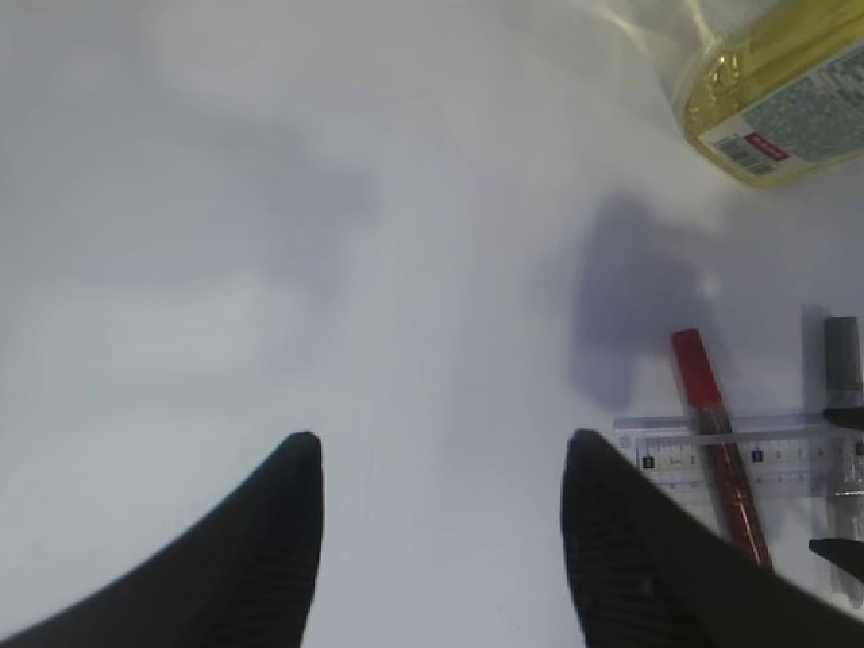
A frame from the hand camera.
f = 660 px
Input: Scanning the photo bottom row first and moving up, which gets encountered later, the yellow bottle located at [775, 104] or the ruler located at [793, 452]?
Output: the yellow bottle
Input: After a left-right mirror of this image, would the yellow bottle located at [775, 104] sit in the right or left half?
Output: left
